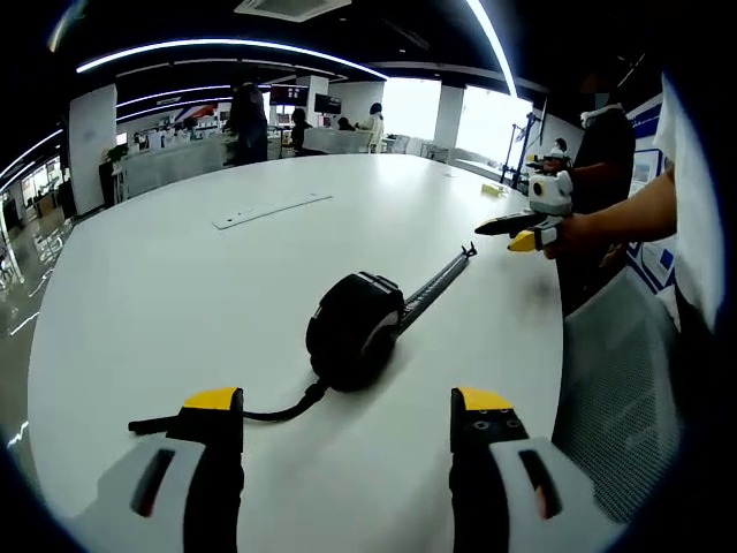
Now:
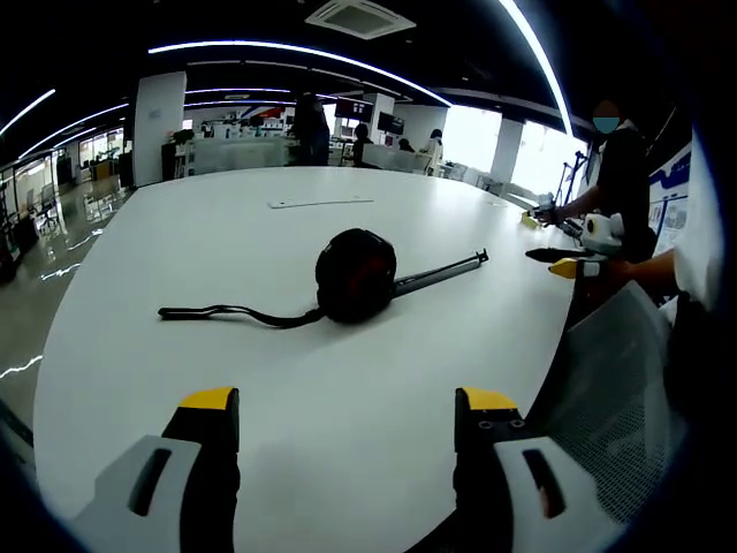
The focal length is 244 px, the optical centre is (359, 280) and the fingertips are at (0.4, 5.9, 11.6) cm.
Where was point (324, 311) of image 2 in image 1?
[326, 383]
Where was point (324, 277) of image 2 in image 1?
[318, 344]
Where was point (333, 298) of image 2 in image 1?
[335, 370]
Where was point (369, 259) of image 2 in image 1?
[377, 316]
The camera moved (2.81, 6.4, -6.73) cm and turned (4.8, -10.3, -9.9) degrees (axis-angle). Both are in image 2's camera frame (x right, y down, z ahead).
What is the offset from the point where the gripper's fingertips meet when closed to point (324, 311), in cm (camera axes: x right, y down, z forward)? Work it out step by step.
Same point in image 1: (326, 383)
Lens distortion: small
With the camera's turn undone = (326, 383) rotated by (-4.8, 10.3, 9.9) degrees = (350, 403)
Shift in y = 403 - 311 = 92 px
Pixels from centre = 403 - 280 = 123 px
Depth = (focal length * move down - pixels from centre * move ahead) / shift = (244 * 6.4 - 123 * (-6.73)) / 92 = (1561.6 - (-827.79)) / 92 = 2389.39 / 92 = 26.0 cm
Right of the camera = (x - centre x) * depth / focal length = (324 - 359) * 26.0 / 244 = -3.7 cm
Down from the camera = (y - centre y) * depth / focal length = (311 - 280) * 26.0 / 244 = 3.3 cm
Offset = (right, down, depth) - fingertips = (-3.7, 3.3, 26.0) - (0.4, 5.9, 11.6) = (-4.1, -2.6, 14.4) cm
If I closed now, would that point be between the fingertips? no
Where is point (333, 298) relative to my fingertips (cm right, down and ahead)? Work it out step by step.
Same point in image 1: (335, 370)
Lens distortion: small
With the camera's turn undone = (335, 370) rotated by (-4.8, 10.3, 9.9) degrees = (361, 391)
Shift in y = 391 - 298 = 93 px
Pixels from centre = 391 - 280 = 111 px
Depth = (focal length * move down - pixels from centre * move ahead) / shift = (244 * 6.4 - 111 * (-6.73)) / 93 = (1561.6 - (-747.03)) / 93 = 2308.63 / 93 = 24.8 cm
Right of the camera = (x - centre x) * depth / focal length = (333 - 359) * 24.8 / 244 = -2.6 cm
Down from the camera = (y - centre y) * depth / focal length = (298 - 280) * 24.8 / 244 = 1.8 cm
Offset = (right, down, depth) - fingertips = (-2.6, 1.8, 24.8) - (0.4, 5.9, 11.6) = (-3.0, -4.1, 13.2) cm
If I closed now, would that point be between the fingertips? no
